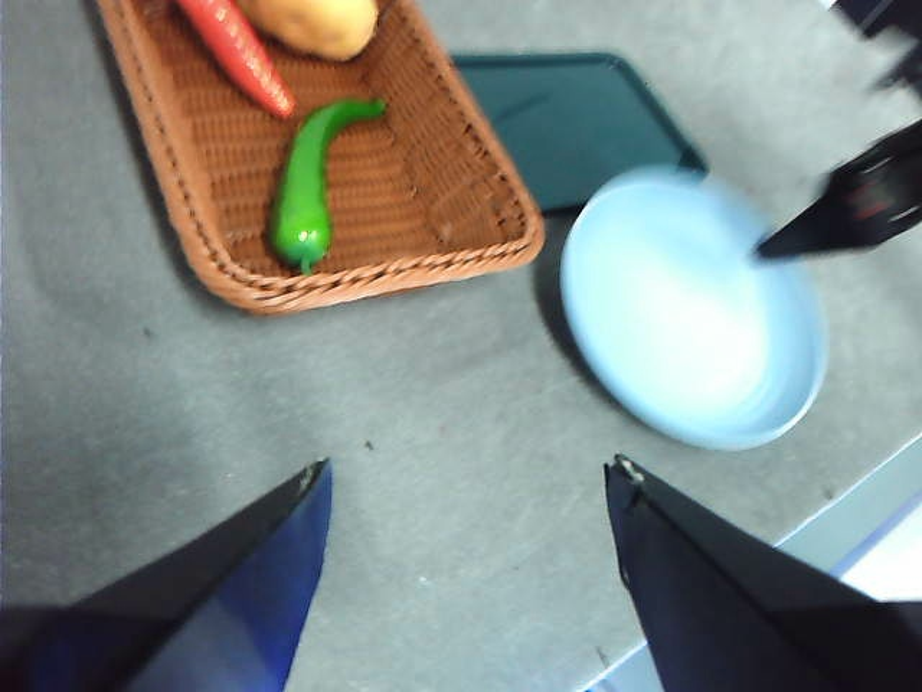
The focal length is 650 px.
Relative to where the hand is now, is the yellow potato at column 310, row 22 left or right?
Left.

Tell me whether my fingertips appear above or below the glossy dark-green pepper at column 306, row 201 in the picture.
Below.

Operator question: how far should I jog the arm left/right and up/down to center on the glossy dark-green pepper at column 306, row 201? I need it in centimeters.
Left by 8.7 centimeters, then up by 2.3 centimeters.

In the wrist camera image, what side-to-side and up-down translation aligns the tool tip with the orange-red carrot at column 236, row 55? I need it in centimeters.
Left by 13.7 centimeters, then up by 9.7 centimeters.

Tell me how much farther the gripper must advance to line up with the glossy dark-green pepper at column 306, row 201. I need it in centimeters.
23.6 centimeters.

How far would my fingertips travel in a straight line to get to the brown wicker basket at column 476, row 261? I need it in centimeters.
22.4 centimeters.

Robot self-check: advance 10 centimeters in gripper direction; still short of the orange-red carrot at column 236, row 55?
Yes.

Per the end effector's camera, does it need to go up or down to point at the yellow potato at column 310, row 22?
Up.

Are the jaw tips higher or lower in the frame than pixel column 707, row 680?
Higher.

